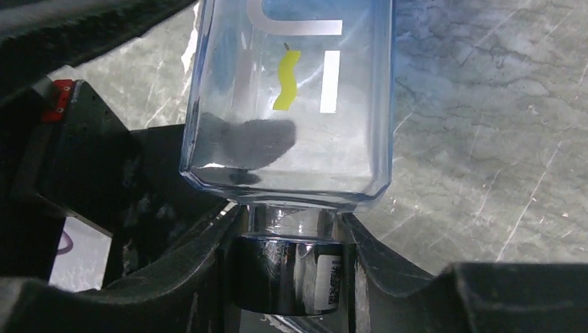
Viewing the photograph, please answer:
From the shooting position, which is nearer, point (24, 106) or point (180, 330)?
point (180, 330)

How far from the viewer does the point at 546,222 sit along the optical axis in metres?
0.213

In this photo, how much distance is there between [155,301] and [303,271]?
54 millimetres

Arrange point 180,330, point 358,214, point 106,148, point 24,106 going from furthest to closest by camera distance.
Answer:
point 358,214 → point 106,148 → point 24,106 → point 180,330

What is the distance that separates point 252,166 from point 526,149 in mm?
189

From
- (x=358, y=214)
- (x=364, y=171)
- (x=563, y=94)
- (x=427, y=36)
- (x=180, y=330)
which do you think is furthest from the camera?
(x=358, y=214)

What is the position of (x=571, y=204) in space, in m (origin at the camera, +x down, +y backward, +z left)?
(0.022, -0.204, -0.161)

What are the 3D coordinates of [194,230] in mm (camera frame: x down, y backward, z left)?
(26, -151, 40)

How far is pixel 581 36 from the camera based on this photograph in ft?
0.612

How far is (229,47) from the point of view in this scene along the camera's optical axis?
0.097 meters

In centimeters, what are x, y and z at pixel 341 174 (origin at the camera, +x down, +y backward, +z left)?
(0.2, -9.0, -1.2)

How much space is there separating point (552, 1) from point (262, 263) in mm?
206

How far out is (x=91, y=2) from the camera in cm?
6.9

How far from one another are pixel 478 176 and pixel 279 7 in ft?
0.602

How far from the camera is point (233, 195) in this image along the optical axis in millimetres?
101

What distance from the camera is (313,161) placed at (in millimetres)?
90

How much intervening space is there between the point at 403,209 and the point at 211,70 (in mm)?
196

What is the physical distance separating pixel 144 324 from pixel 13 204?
9.6 centimetres

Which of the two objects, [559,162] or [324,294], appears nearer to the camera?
[324,294]

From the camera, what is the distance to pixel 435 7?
219 millimetres

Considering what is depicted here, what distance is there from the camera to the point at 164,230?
15.4 cm

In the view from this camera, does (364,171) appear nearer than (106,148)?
Yes

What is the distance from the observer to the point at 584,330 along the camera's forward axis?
0.029 m
